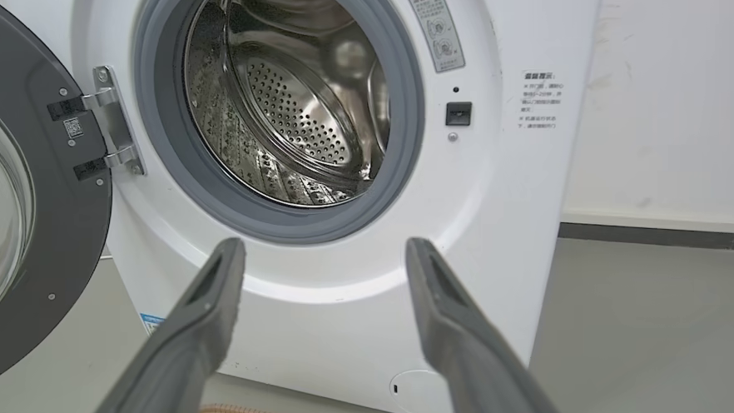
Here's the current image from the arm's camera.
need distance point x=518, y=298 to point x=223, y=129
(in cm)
My estimate is 61.3 centimetres.
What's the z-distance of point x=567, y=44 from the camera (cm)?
Estimated at 34.0 centimetres.
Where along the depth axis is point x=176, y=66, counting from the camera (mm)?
Depth: 493 millimetres.
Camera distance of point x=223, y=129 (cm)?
About 79.5 centimetres.
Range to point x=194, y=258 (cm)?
Looks like 56.6 centimetres.
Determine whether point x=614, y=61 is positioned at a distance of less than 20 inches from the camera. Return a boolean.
False
